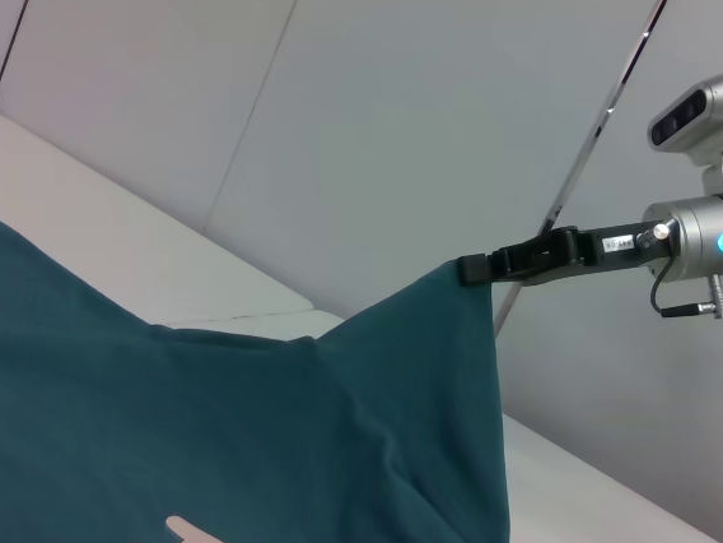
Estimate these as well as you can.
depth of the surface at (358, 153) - 87.9cm
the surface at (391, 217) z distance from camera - 86.6cm
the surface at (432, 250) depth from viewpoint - 84.9cm
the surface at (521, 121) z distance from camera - 80.5cm
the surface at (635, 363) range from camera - 77.2cm
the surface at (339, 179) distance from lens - 89.0cm
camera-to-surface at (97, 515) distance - 36.0cm
